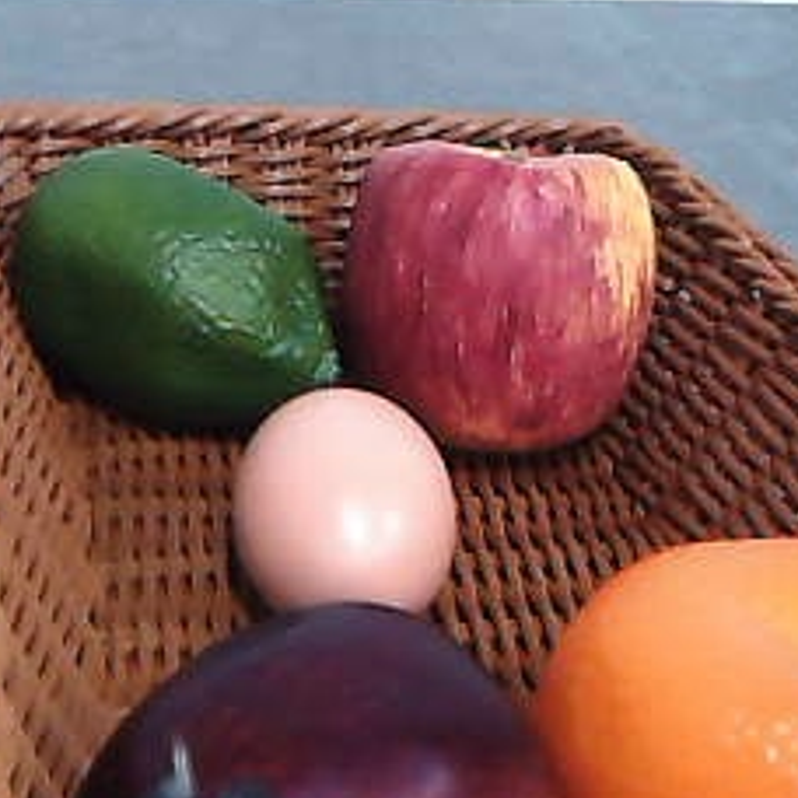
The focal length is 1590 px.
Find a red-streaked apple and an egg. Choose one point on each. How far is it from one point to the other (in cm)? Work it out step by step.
Red-streaked apple: at (498, 271), depth ≈ 33.6 cm
Egg: at (341, 509), depth ≈ 29.1 cm
Difference in the image plane ≈ 6.1 cm
Depth difference = 33.6 − 29.1 = 4.5 cm
Distance = √(difference in the image plane² + depth difference²) = √(6.1² + 4.5²) = 7.6 cm
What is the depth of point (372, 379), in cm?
36.2
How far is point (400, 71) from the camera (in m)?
0.644
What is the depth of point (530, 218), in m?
0.335
